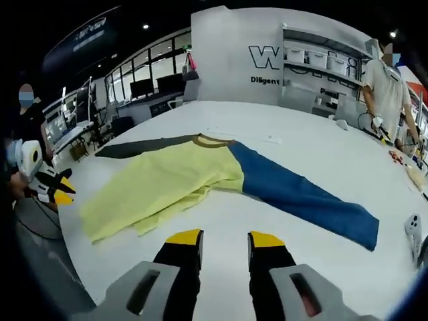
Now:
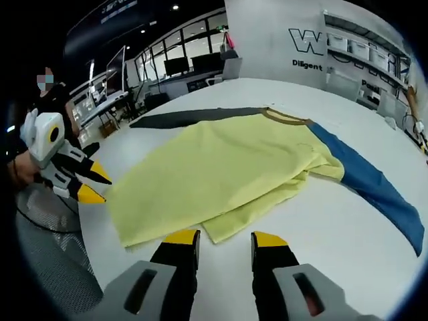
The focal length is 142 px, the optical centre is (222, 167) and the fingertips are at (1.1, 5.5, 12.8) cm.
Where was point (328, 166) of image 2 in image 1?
[226, 180]
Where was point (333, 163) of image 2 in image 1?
[235, 177]
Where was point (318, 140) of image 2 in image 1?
[233, 158]
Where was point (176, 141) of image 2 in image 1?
[125, 170]
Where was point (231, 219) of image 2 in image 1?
[148, 221]
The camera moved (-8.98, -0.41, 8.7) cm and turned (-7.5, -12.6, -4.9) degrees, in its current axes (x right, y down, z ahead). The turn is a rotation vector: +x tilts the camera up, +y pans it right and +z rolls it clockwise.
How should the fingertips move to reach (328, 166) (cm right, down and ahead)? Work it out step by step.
Match in image 1: (226, 180)
Lens distortion: too large to triangulate
Estimated depth ≈ 16.3 cm
Right of the camera ≈ 15.3 cm
Down from the camera ≈ -0.2 cm
Offset = (right, down, depth) - fingertips = (15.3, -0.2, 16.3) - (1.1, 5.5, 12.8) = (14.2, -5.7, 3.5) cm
Between the fingers? no
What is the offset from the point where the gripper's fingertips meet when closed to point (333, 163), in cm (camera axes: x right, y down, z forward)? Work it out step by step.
Match in image 1: (235, 177)
Lens distortion: too large to triangulate
Estimated depth ≈ 17.0 cm
Right of the camera ≈ 17.2 cm
Down from the camera ≈ -0.6 cm
Offset = (right, down, depth) - fingertips = (17.2, -0.6, 17.0) - (1.1, 5.5, 12.8) = (16.1, -6.1, 4.2) cm
Between the fingers? no
